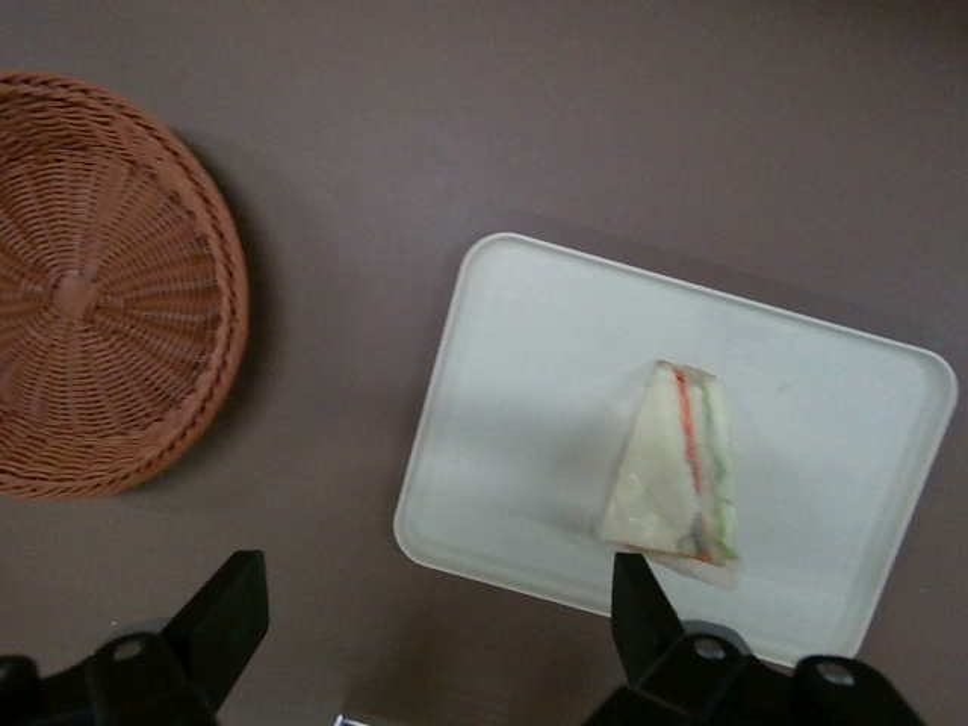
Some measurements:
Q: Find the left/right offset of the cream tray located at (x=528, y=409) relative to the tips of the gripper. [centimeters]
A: right 4.5 centimetres
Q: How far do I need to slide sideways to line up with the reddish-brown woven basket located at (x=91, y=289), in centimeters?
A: left 28.9 centimetres
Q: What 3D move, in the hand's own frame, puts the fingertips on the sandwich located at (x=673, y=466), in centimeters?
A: right 14.8 centimetres, down 6.0 centimetres and forward 25.4 centimetres
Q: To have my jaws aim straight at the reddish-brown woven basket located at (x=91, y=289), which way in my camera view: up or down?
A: up
